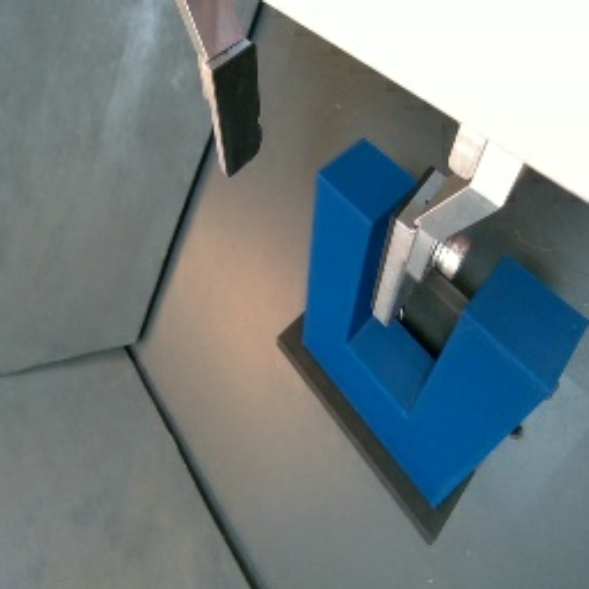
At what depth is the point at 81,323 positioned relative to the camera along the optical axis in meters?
0.35

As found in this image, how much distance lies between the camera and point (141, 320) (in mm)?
356

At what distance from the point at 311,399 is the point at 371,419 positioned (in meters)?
0.07

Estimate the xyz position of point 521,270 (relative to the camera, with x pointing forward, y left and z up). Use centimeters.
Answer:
(12.8, -8.4, 0.6)

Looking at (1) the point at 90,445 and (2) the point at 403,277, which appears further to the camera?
(1) the point at 90,445

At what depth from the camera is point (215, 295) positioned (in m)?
0.31

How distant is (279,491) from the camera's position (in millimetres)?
275

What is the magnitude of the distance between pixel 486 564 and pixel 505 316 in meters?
0.14

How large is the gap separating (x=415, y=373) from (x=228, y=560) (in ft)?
0.67

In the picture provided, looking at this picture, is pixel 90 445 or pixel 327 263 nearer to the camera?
pixel 327 263

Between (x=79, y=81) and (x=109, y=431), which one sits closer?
(x=79, y=81)

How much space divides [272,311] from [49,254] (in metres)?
0.22

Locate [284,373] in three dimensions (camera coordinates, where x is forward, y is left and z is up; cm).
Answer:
(27.3, 0.3, -4.5)

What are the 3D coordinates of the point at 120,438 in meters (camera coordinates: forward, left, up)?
(0.337, 0.158, -0.102)

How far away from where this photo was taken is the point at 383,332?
7.50 inches

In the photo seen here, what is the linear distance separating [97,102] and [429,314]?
0.929 ft

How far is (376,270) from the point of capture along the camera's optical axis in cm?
16.5

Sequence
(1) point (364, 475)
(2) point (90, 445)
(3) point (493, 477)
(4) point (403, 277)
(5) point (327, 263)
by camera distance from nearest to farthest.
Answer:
(4) point (403, 277) → (5) point (327, 263) → (3) point (493, 477) → (1) point (364, 475) → (2) point (90, 445)

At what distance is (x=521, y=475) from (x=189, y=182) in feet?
0.94

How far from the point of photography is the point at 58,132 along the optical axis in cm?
29.8

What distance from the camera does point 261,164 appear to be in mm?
284

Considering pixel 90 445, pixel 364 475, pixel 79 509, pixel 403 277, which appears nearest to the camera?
pixel 403 277

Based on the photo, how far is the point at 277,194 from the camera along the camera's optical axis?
0.904 feet
